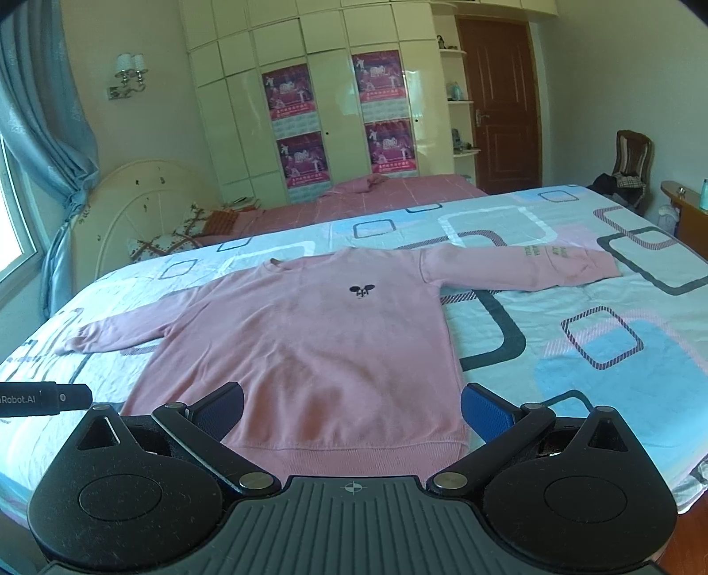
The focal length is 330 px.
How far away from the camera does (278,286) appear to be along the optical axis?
641 millimetres

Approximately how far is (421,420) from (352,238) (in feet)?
1.819

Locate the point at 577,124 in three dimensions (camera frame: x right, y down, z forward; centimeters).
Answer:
(209.1, -170.3, 221.1)

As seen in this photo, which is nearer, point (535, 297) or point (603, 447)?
point (603, 447)

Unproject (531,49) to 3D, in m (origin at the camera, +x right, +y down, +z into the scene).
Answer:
(1.856, -2.681, 2.284)

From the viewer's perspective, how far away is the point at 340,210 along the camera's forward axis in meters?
1.775

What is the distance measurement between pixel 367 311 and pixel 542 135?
3.571m

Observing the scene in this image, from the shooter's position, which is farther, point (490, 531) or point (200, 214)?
point (200, 214)

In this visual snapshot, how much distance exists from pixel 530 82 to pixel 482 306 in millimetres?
3520

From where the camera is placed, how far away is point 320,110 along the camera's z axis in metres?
2.359

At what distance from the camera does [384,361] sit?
409 mm

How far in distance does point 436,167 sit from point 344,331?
2.599 metres

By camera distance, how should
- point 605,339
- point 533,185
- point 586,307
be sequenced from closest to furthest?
point 605,339 → point 586,307 → point 533,185

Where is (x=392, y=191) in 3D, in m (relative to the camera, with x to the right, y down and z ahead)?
(0.238, -0.711, 1.958)

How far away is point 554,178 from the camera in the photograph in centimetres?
292.5

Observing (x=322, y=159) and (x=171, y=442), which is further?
(x=322, y=159)

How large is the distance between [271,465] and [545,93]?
390.6 cm

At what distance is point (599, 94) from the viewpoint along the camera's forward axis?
173.2 centimetres

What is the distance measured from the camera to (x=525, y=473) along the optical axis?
0.054 metres

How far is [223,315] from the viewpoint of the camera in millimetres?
583

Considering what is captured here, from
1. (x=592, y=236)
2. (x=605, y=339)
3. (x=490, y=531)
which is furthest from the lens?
(x=592, y=236)

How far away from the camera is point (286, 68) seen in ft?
6.986

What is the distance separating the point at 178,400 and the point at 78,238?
4.001ft
